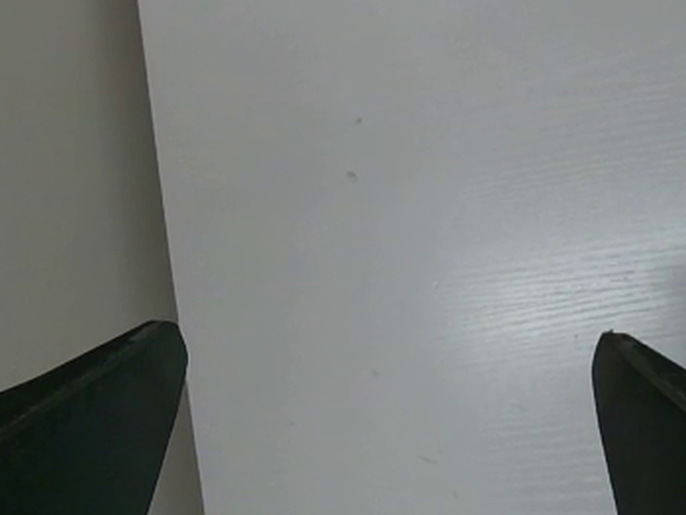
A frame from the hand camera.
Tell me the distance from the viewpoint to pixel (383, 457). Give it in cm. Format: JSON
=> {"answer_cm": 44.7}
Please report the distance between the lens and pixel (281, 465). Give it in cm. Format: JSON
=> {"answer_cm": 48.9}
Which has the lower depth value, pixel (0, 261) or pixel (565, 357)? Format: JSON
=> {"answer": "pixel (565, 357)"}
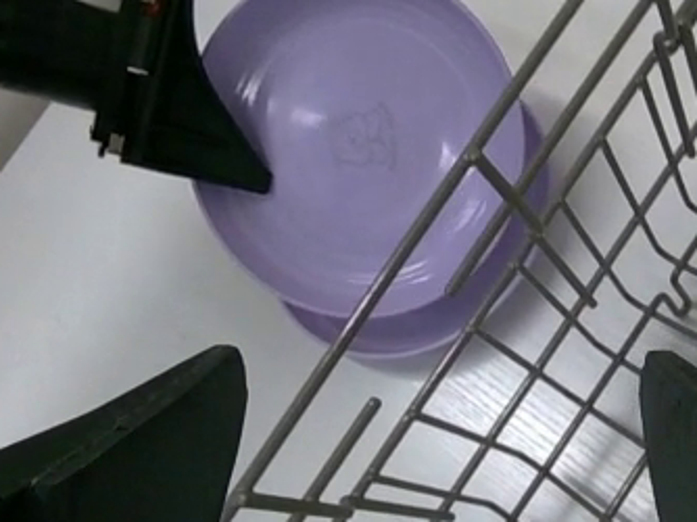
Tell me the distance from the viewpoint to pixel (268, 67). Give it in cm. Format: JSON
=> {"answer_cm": 49.9}
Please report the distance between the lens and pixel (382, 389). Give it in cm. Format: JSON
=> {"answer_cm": 49.9}
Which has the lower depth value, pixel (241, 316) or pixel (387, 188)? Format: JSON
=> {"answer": "pixel (387, 188)"}
